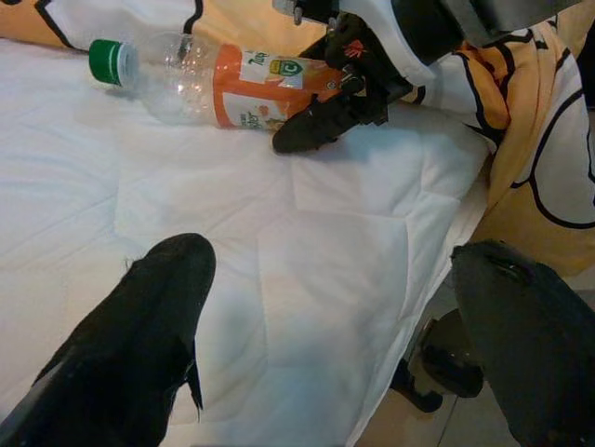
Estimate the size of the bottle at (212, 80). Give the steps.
True size ≈ 16.8 cm
Edge pixels: (91, 72), (336, 89)
Apparent size = sqrt((336 - 91)^2 + (89 - 72)^2) = 246 px
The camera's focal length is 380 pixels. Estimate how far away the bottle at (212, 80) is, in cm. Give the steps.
Depth = focal length * true size / apparent size = 380 * 16.8 / 246 = 26.0 cm
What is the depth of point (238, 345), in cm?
22.2
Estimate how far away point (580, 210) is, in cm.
35.0
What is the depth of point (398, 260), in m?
0.276
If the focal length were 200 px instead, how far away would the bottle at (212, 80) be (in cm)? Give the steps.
Depth = focal length * true size / apparent size = 200 * 16.8 / 246 = 13.7 cm
